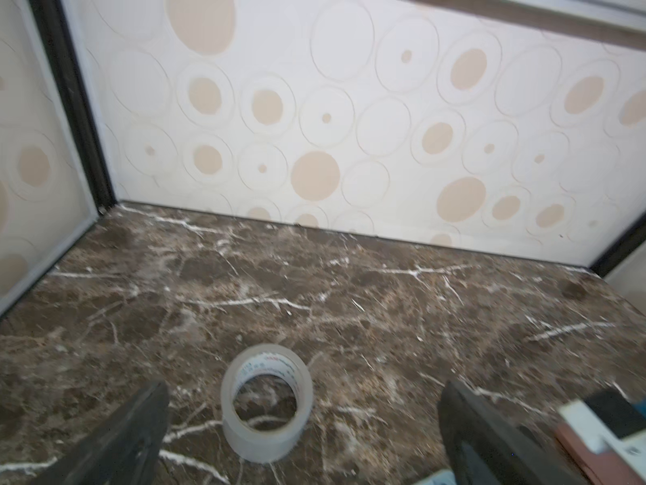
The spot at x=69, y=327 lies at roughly 32.0 cm from the camera.
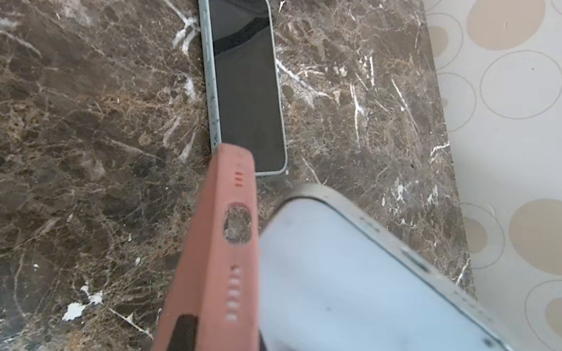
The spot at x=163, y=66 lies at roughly 22.7 cm from the camera.
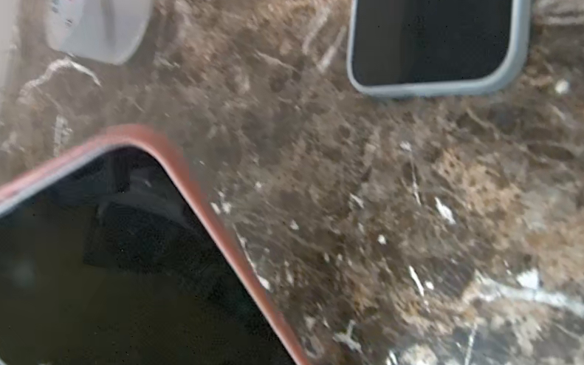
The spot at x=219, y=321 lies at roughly 16.4 cm from the camera.
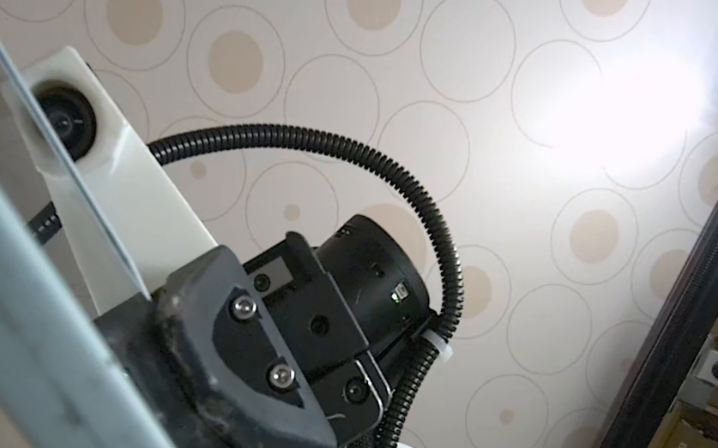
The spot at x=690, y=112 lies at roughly 72.6 cm from the camera.
